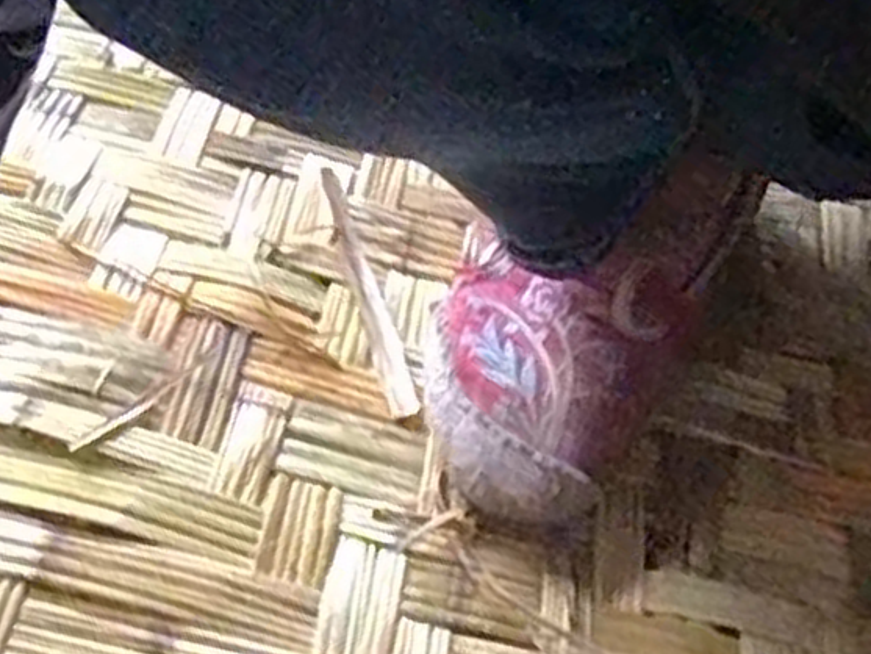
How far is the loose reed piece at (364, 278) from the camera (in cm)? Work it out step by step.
Edge pixels: (328, 165), (409, 421)
Actual span ≈ 11.5 cm
Span in the image = √((409 - 328)² + (421 - 165)²) = 269 px
Focal length ≈ 1140 px
Depth = focal length · actual span / span in the image = 1140 · 11.5 / 269 = 48.7 cm
